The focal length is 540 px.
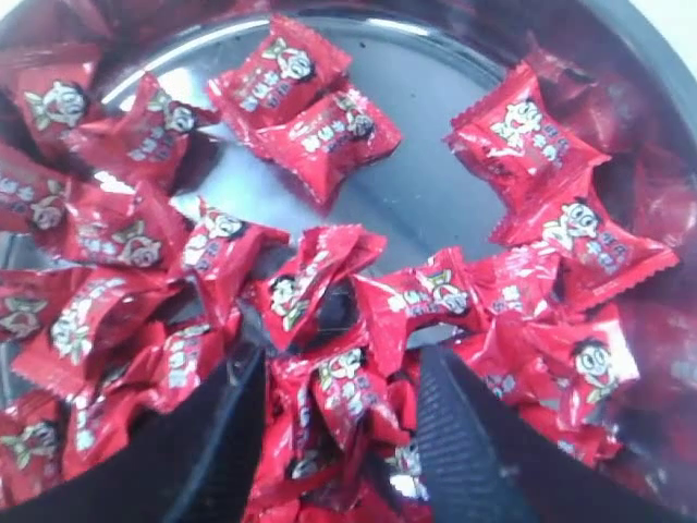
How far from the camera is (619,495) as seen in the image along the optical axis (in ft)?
0.218

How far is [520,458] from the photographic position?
0.075 m

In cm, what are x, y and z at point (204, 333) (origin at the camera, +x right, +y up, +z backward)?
(-3.9, -2.6, -14.9)

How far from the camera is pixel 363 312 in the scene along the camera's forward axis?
0.150m

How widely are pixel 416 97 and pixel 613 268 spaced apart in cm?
8.0

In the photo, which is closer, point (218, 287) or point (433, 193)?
point (218, 287)

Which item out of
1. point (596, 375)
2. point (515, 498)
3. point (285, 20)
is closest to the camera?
point (515, 498)

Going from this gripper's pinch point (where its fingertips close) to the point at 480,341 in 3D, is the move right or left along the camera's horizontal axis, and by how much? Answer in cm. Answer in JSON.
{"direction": "right", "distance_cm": 3.8}

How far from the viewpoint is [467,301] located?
0.155 m

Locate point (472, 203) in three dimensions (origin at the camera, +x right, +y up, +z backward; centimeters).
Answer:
(4.1, 1.2, -17.4)

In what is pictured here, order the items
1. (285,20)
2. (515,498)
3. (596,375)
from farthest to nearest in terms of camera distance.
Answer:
(285,20), (596,375), (515,498)

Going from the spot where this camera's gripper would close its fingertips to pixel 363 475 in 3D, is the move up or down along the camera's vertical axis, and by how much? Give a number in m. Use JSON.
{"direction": "down", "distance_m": 0.031}

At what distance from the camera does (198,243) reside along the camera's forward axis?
5.98 inches

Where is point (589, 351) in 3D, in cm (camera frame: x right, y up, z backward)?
(6.4, -3.0, -14.3)

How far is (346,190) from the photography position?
0.572 feet

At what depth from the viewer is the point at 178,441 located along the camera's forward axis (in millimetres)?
76

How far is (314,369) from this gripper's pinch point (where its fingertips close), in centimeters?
3.0

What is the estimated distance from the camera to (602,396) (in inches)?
5.55

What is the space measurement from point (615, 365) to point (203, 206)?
124 millimetres

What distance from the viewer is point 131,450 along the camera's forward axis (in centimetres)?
7.4

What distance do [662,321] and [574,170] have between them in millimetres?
50

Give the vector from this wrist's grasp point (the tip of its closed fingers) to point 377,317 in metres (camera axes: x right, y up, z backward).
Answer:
(0.009, 0.010, -0.028)

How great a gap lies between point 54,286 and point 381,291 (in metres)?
0.092

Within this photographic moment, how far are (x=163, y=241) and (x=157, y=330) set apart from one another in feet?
0.083

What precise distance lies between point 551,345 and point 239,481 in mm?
91

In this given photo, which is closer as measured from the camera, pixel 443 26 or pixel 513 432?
pixel 513 432

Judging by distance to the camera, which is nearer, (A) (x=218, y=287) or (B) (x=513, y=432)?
(B) (x=513, y=432)
